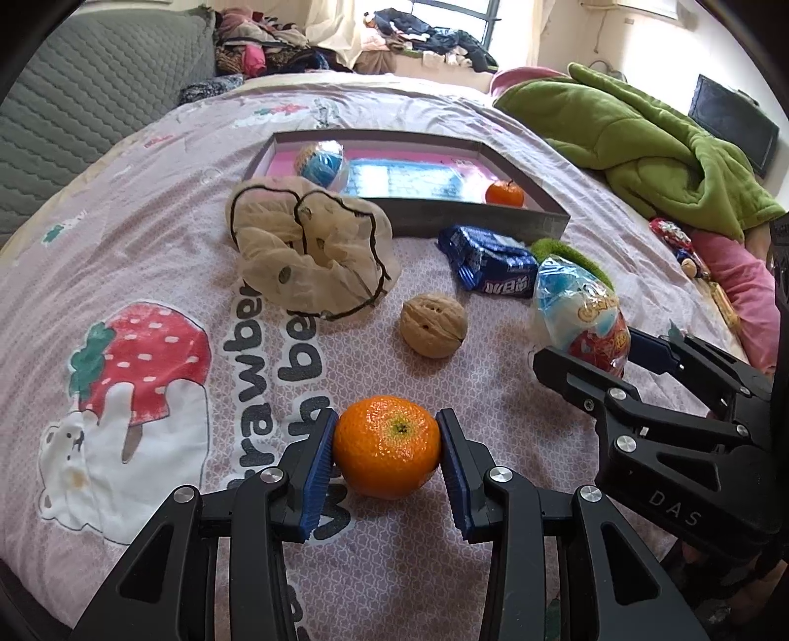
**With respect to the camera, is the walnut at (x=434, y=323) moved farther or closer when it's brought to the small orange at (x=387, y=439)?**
Closer

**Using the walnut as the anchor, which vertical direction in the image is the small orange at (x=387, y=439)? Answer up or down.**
Down

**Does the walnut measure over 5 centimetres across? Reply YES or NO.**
NO

